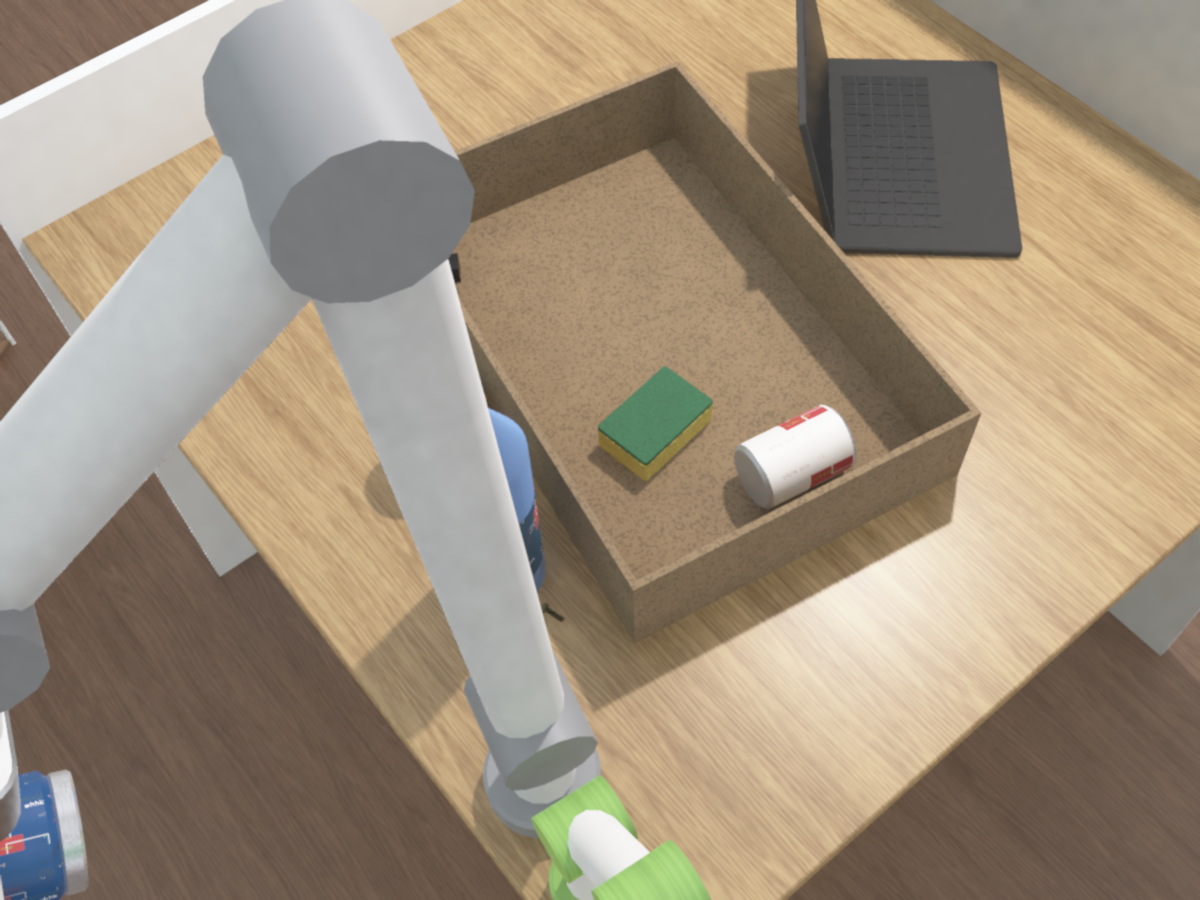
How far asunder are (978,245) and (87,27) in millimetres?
2556

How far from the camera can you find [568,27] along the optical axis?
180.9 cm

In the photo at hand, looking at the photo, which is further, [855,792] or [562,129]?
[562,129]

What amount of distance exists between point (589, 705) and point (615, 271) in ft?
1.806

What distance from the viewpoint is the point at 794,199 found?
1462mm

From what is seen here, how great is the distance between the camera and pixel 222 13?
1604 mm

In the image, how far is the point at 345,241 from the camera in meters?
0.503

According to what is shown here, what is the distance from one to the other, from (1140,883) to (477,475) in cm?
176.8

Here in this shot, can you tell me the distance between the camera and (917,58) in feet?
5.749

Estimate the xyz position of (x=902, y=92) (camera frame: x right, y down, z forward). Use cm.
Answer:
(39.6, -46.8, 170.0)

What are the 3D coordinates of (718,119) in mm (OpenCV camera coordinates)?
(140, -392, 1540)

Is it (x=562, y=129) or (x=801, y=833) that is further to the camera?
(x=562, y=129)

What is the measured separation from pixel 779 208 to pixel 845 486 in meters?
0.388

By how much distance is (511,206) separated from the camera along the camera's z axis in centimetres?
162.8

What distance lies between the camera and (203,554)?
243.2 centimetres

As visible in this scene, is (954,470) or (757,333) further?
(757,333)

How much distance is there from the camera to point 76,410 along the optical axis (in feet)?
1.802
